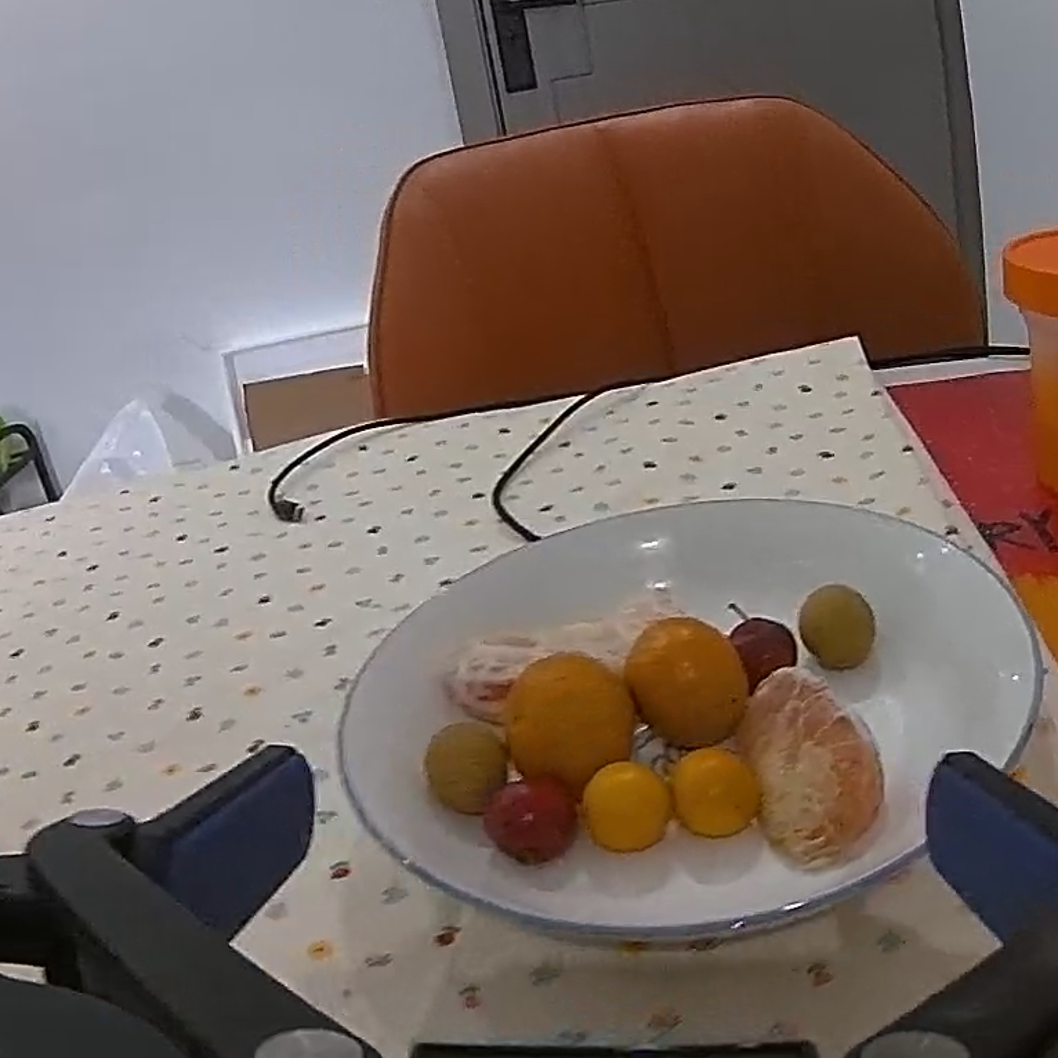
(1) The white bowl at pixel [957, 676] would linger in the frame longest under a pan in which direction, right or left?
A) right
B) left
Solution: A
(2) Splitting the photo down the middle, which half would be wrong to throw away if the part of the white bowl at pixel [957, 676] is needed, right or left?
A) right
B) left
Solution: A
